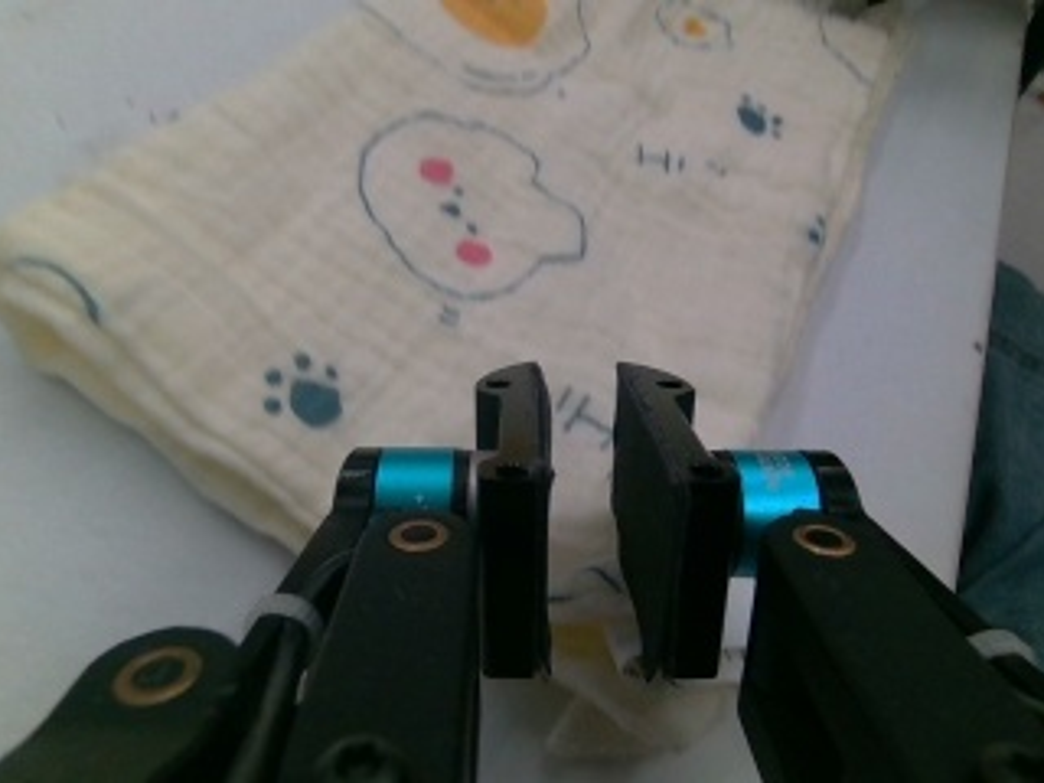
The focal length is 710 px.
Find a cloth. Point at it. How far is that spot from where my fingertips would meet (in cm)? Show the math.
Where the fingertips would meet: at (573, 431), depth ≈ 11.2 cm
Cloth: at (526, 181), depth ≈ 18.9 cm
Ahead = object depth − fingertip depth = 18.9 − 11.2 = 7.7 cm
Right of the fingertips ≈ -0.5 cm
Down from the fingertips ≈ -6.3 cm
Total distance = √(ahead² + right² + down²) = √(7.7² + (-0.5)² + (-6.3)²) = 10.0 cm
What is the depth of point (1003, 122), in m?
0.270
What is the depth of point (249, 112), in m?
0.163
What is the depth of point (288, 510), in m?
0.121
